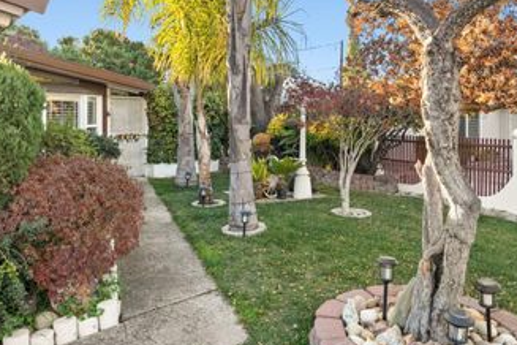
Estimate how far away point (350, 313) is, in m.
3.316
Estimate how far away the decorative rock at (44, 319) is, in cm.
339.8
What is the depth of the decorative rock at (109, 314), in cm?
361.1
